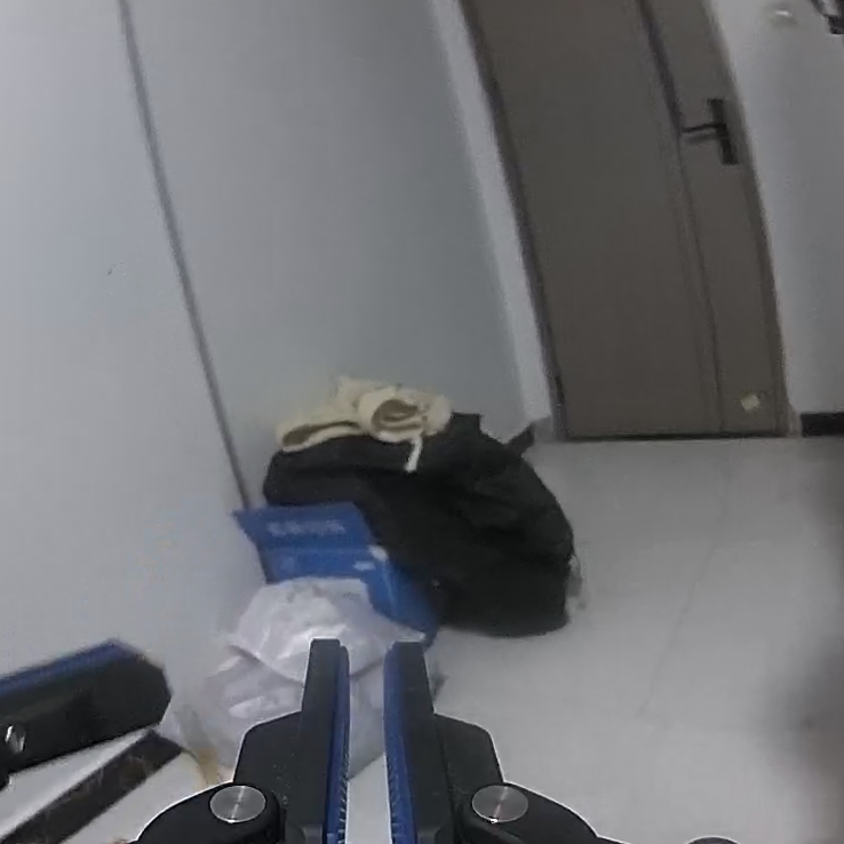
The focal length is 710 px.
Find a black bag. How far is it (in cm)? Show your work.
Pixel: (469, 525)
Edges: (342, 438), (566, 593)
Apparent size = √((566 − 342)² + (593 − 438)²) = 272 px
Physical size ≈ 51.2 cm
Depth = focal length × physical size / apparent size = 710 × 51.2 / 272 = 133.6 cm
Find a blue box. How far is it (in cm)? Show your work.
Pixel: (323, 541)
Edges: (235, 516), (409, 578)
Apparent size = √((409 − 235)² + (578 − 516)²) = 185 px
Physical size ≈ 34.9 cm
Depth = focal length × physical size / apparent size = 710 × 34.9 / 185 = 133.9 cm
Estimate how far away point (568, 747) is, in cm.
99.7
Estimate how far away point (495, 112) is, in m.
2.15
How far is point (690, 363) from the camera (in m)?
2.14
